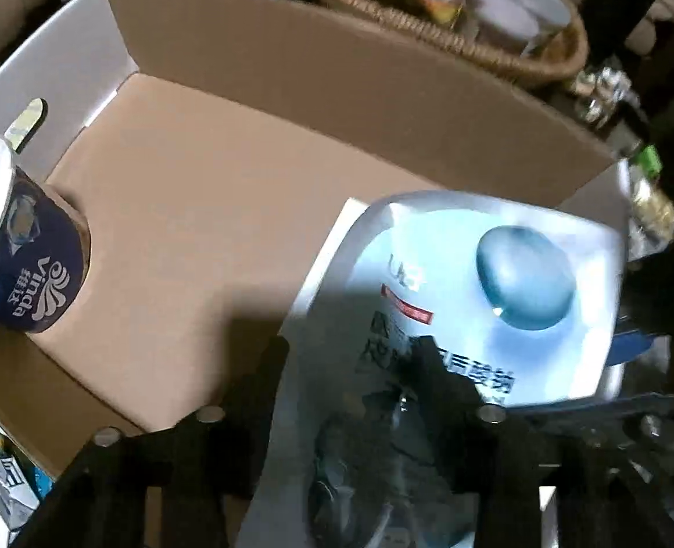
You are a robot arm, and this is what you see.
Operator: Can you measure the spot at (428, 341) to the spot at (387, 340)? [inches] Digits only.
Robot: 0.7
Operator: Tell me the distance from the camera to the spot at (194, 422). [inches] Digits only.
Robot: 3.0
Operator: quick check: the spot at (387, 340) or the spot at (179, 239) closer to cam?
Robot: spot at (387, 340)
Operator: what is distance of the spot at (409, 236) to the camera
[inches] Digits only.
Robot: 5.4
